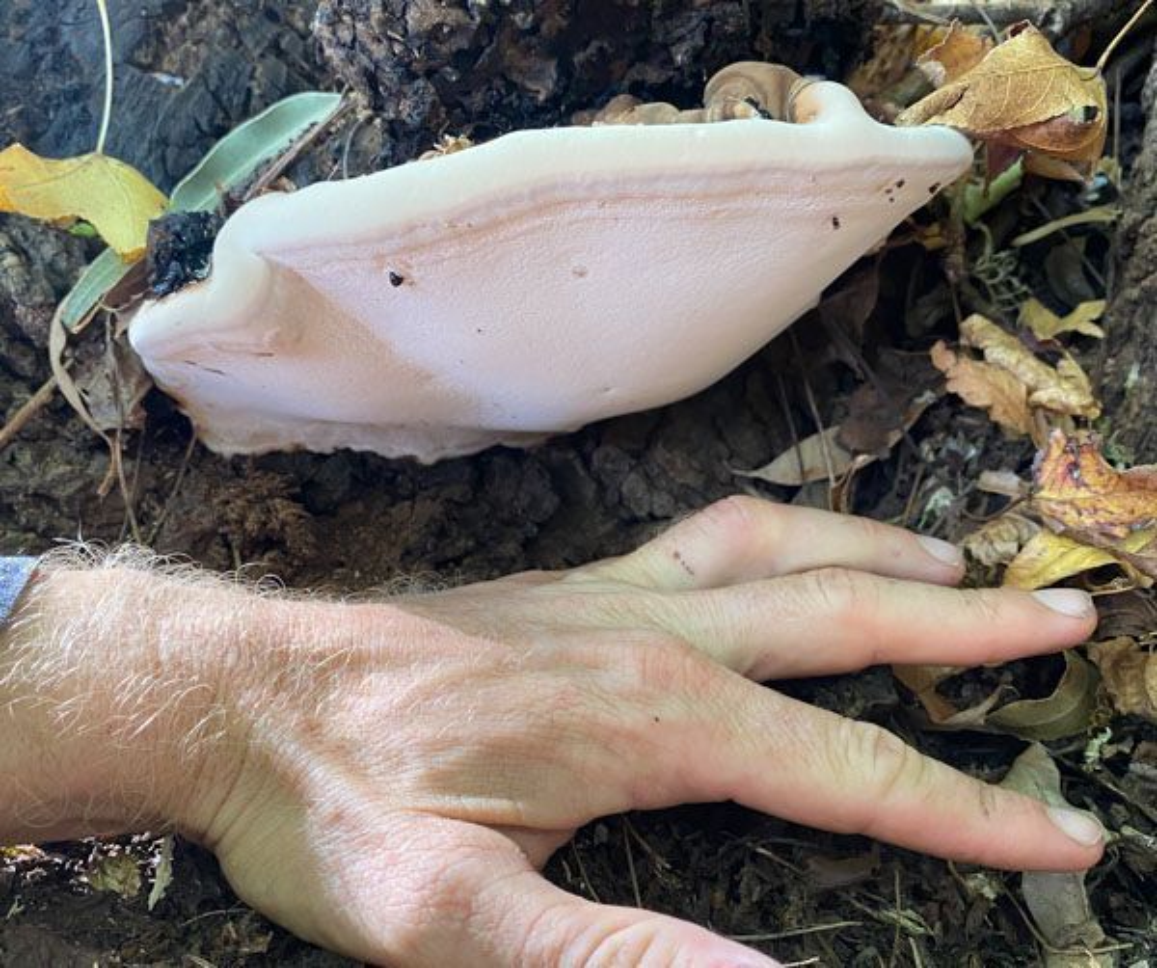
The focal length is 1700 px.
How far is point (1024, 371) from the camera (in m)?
0.438
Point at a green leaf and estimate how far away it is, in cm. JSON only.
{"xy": [211, 184], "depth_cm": 44.3}
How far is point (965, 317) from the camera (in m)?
0.461
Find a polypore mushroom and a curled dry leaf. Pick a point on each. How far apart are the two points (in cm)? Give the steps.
Polypore mushroom: pixel (535, 272), depth ~ 35.1 cm
Curled dry leaf: pixel (1022, 103), depth ~ 38.1 cm
Difference across the image ~ 11.6 cm
Depth difference = 38.1 - 35.1 = 3.0 cm
Total distance = sqrt(difference across the image**2 + depth difference**2) = sqrt(11.6**2 + 3.0**2) = 12.0 cm
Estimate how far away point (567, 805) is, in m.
0.381
